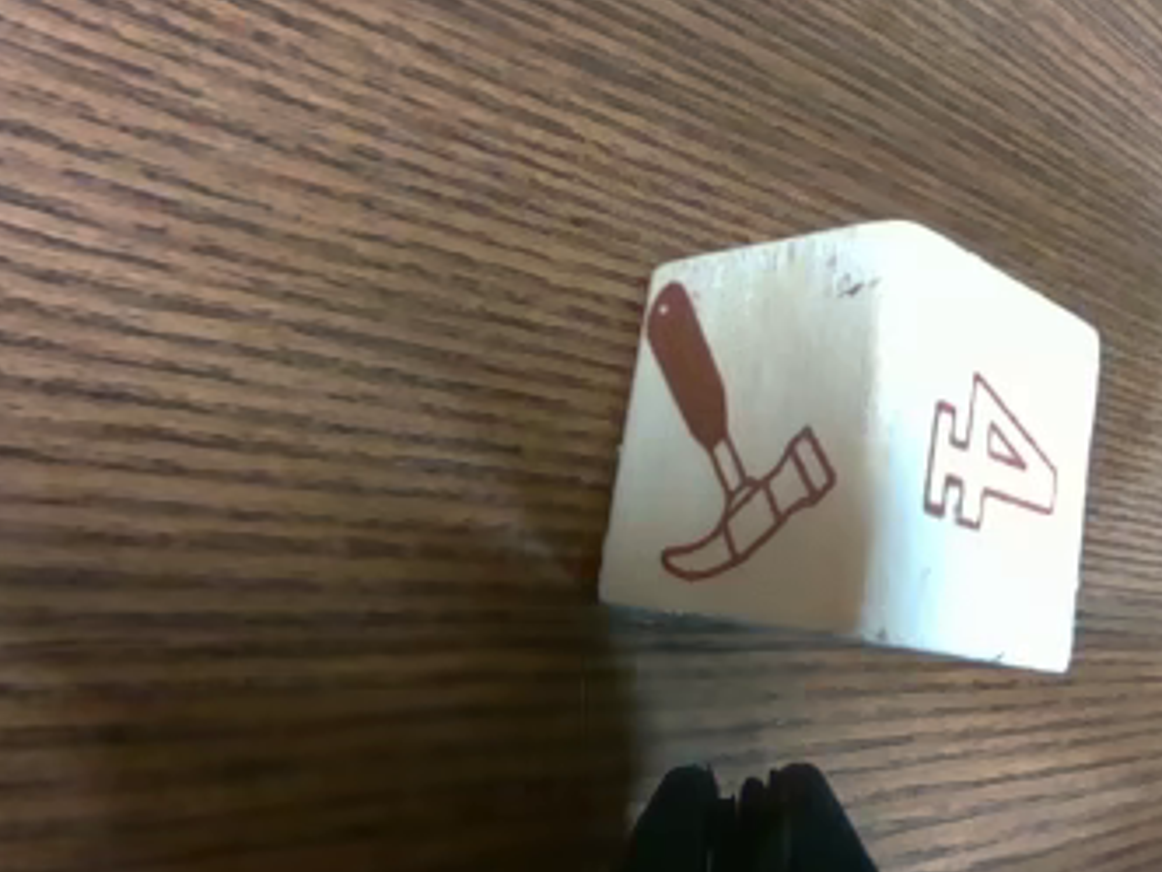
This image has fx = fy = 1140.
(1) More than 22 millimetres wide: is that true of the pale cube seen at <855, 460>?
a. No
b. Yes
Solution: b
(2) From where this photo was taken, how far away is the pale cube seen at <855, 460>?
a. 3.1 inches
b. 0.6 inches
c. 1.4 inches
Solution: a
